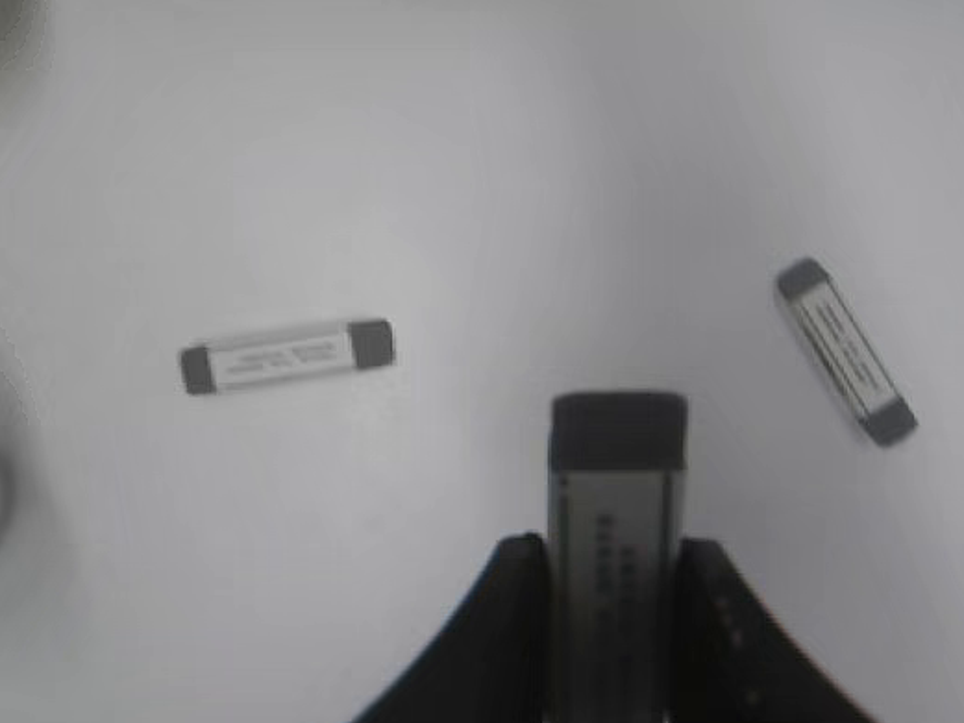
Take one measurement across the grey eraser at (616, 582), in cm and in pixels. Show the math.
Real span ≈ 1.5 cm
Endpoints: (551, 582), (671, 582)
Span in pixels = 671 - 551 = 120 px
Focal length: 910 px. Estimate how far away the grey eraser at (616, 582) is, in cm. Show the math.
Depth = focal length * real span / span in pixels = 910 * 1.5 / 120 = 11.4 cm
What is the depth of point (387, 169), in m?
0.298
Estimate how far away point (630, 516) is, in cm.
10.8
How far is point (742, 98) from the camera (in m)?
0.304
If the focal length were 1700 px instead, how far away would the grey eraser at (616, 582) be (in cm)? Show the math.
Depth = focal length * real span / span in pixels = 1700 * 1.5 / 120 = 21.2 cm
